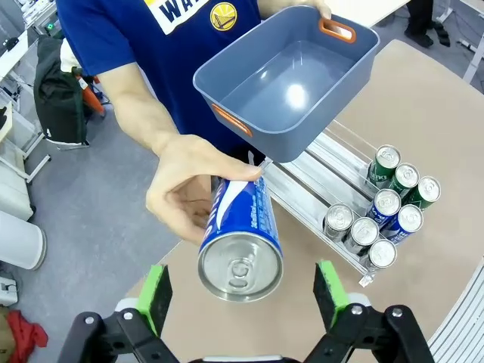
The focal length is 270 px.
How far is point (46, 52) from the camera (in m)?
1.539
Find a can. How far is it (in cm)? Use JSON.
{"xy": [240, 234], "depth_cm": 16.9}
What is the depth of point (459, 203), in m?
0.524
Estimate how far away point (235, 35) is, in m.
0.535
